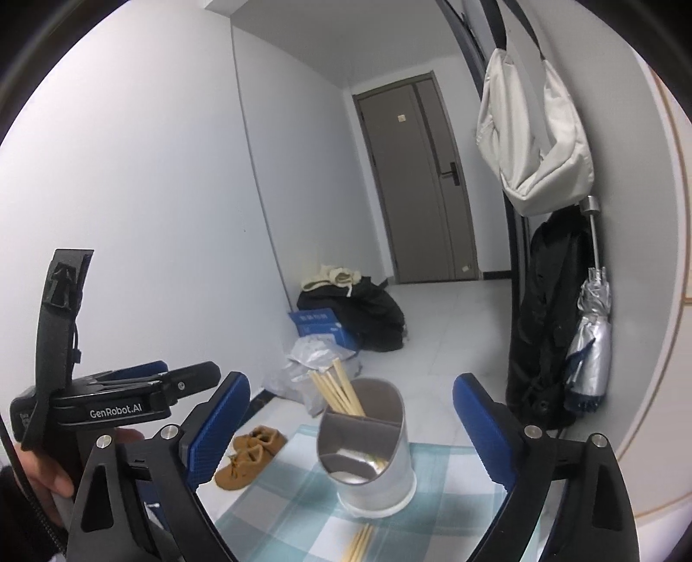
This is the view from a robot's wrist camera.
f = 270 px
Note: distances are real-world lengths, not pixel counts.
[INFO] dist pixel column 190, row 199 to pixel column 284, row 317: 0.8 metres
[INFO] pixel column 284, row 317/pixel column 401, row 295 farther from lens: pixel column 401, row 295
[INFO] pixel column 433, row 137 distance from viewpoint: 2.0 metres
[INFO] distant one of pixel column 207, row 249, pixel column 529, row 341: pixel column 207, row 249
[INFO] distance camera to pixel column 190, row 199: 0.9 metres
[INFO] pixel column 399, row 314 depth (from camera): 1.4 metres
[INFO] range pixel column 433, row 137 to pixel column 401, row 295: 1.5 metres
